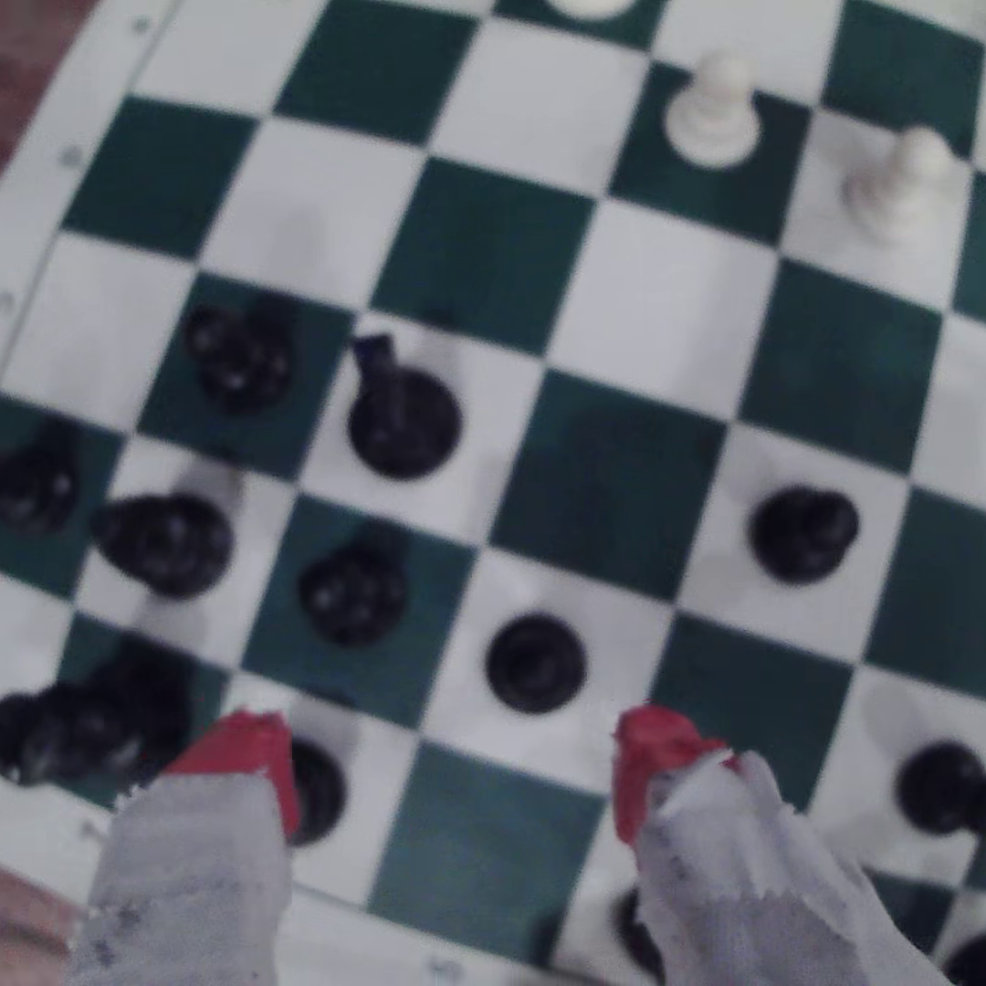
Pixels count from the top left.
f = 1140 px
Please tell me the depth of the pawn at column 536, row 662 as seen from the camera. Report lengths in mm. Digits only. 180
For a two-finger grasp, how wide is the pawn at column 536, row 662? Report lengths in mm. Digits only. 17
